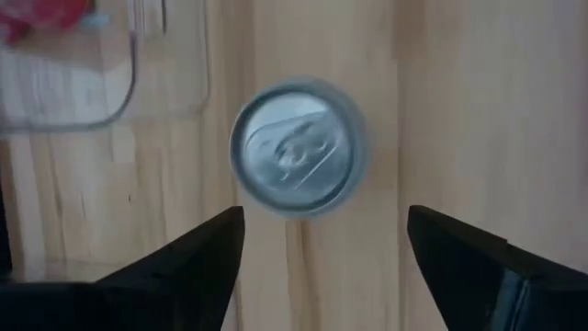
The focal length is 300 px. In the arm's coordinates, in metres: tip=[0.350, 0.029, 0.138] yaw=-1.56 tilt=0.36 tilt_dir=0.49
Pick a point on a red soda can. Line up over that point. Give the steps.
Red soda can: pixel (15, 28)
Where the gripper would land: (327, 211)
Offset right in the picture ≈ -0.281 m
Offset up in the picture ≈ 0.138 m
Picture right, in the arm's axes = (cos(yaw), sin(yaw)) = (cos(-1.56), sin(-1.56)) = (0.011, -1.000)
Picture up, in the arm's axes = (-sin(yaw), cos(yaw)) = (1.000, 0.011)
Move = offset right × picture right + offset up × picture up = -0.281 × (0.011, -1.000) + 0.138 × (1.000, 0.011) = (0.135, 0.283) m
Goal = tip + move = (0.350, 0.029) + (0.135, 0.283) = (0.485, 0.312) m
Distance to move = √(0.135² + 0.283²) = 0.314 m
Lined up before moving (within 0.02 m)? 0.314 ≥ 0.02, so no
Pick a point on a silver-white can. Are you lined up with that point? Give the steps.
Silver-white can: pixel (299, 142)
Where the gripper would land: (327, 211)
Offset right in the picture ≈ -0.011 m
Offset up in the picture ≈ 0.029 m
Picture right, in the arm's axes = (cos(yaw), sin(yaw)) = (cos(-1.56), sin(-1.56)) = (0.011, -1.000)
Picture up, in the arm's axes = (-sin(yaw), cos(yaw)) = (1.000, 0.011)
Move = offset right × picture right + offset up × picture up = -0.011 × (0.011, -1.000) + 0.029 × (1.000, 0.011) = (0.029, 0.011) m
Goal = tip + move = (0.350, 0.029) + (0.029, 0.011) = (0.379, 0.040) m
Distance to move = √(0.029² + 0.011²) = 0.031 m
Lined up (within 0.02 m)? 0.031 ≥ 0.02, so no
